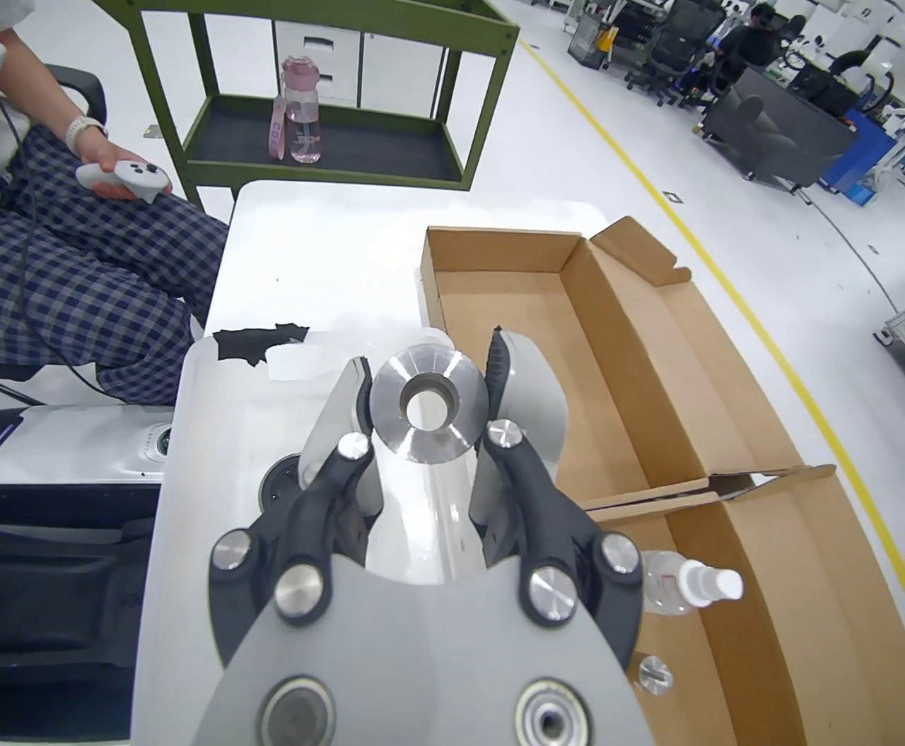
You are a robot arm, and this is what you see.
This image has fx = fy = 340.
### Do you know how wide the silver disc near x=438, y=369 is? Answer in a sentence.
The estimated width of the silver disc near x=438, y=369 is 3.8 cm.

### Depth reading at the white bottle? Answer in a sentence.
Relative to the camera, the white bottle sits at a depth of 19.4 cm.

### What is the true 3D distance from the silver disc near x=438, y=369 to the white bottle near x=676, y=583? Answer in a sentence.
The Euclidean distance from the silver disc near x=438, y=369 to the white bottle near x=676, y=583 measures 21.5 cm.

